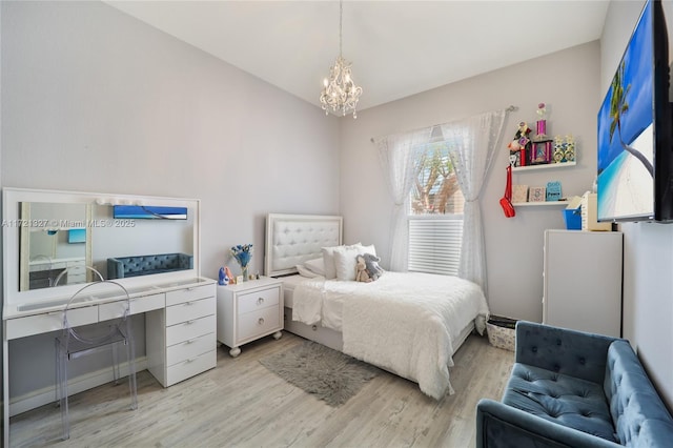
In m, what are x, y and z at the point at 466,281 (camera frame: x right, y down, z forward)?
(1.42, 0.63, 3.08)

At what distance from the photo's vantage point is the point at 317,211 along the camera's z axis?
4.21 meters

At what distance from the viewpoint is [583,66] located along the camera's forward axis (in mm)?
2678

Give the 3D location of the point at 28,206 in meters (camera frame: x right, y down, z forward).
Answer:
(-2.06, -0.12, 1.89)

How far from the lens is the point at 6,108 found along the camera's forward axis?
1.85 meters

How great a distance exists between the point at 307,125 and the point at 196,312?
2.83 metres

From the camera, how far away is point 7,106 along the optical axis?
1.85 m

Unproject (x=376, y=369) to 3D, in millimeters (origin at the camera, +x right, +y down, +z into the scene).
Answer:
(353, 1270, 2451)

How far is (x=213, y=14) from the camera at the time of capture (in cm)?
233

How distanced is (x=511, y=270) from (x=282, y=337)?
2.62 metres

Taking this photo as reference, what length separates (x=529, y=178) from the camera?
295cm

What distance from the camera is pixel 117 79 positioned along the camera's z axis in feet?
7.57

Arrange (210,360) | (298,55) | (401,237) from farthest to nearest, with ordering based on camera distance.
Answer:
(401,237), (298,55), (210,360)

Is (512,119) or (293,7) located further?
(512,119)

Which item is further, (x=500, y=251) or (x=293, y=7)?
(x=500, y=251)

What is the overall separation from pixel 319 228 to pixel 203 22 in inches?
102

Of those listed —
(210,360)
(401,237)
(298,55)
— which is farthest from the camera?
(401,237)

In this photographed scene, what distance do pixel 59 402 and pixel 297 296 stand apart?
193 cm

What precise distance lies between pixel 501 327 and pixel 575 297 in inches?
39.9

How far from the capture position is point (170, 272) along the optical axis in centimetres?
256

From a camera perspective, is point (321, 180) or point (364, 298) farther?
point (321, 180)

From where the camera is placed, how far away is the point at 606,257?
1.89m

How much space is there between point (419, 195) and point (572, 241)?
194cm
